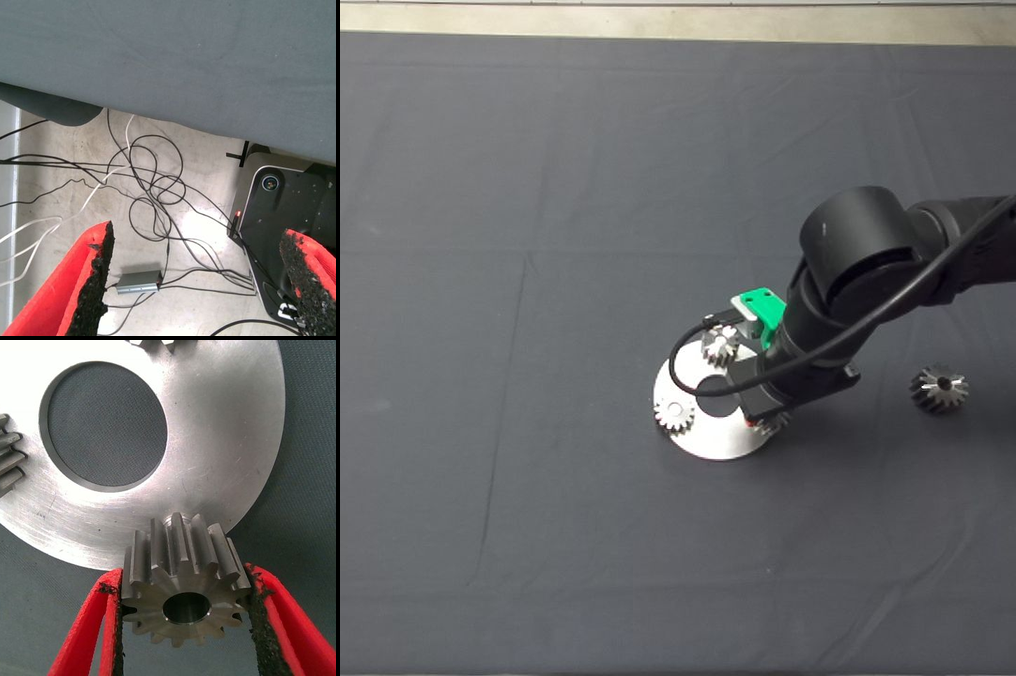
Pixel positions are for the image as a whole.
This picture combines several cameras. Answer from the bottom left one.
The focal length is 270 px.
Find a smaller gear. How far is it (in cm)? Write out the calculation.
Location: (185, 599)
Edges: (123, 580), (248, 580)
Apparent span = 248 - 123 = 125 px
Real span ≈ 3.9 cm
Depth = focal length * real span / apparent span = 270 * 3.9 / 125 = 8.4 cm
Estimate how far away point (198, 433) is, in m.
0.103
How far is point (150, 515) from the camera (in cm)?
12.0
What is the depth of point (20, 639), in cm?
17.7
